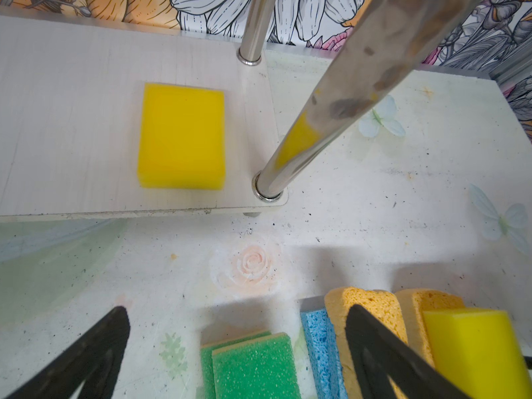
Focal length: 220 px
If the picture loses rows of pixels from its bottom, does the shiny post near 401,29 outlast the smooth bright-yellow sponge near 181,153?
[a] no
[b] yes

b

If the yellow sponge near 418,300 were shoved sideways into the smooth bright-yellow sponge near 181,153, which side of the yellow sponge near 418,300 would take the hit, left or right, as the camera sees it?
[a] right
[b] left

b

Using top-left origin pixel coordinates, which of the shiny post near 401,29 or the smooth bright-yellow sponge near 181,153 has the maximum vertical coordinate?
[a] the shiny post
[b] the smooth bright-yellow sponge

b

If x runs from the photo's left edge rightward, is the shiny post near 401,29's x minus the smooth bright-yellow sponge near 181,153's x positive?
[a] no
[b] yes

b

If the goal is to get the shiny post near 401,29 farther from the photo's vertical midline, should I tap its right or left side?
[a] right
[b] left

b

